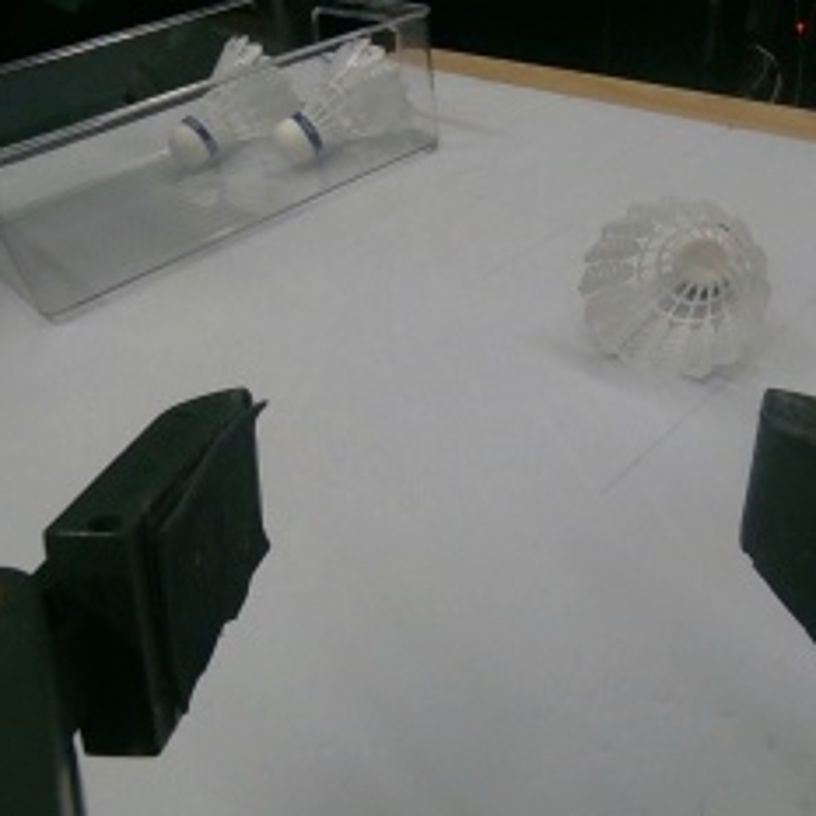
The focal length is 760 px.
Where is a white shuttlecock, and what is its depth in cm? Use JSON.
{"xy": [674, 288], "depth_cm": 26.0}
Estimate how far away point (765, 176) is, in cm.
38.5
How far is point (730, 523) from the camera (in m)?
0.218
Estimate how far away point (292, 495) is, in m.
0.245
